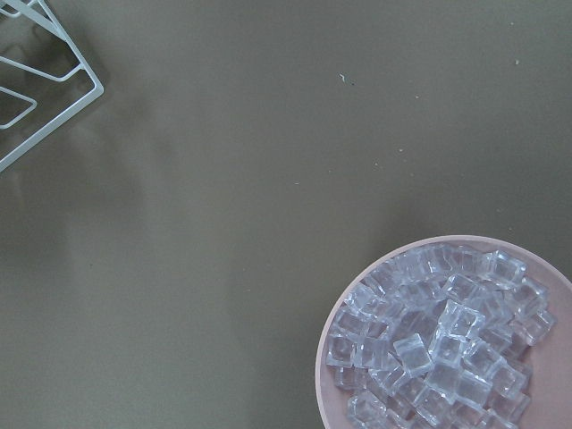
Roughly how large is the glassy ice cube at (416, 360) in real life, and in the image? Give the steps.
Actual size ≈ 3.0 cm
Edges: (405, 338), (422, 373)
Size in the image = √((422 − 405)² + (373 − 338)²) = 39 px
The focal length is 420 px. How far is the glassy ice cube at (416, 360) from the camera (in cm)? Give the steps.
Distance from the camera = focal length × actual size ÷ size in the image = 420 × 3.0 ÷ 39 = 32.3 cm
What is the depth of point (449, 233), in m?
0.378
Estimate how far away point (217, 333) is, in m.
0.393
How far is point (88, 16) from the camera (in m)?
0.396
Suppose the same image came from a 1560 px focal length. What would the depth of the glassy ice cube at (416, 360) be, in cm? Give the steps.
Distance from the camera = focal length × actual size ÷ size in the image = 1560 × 3.0 ÷ 39 = 120.0 cm
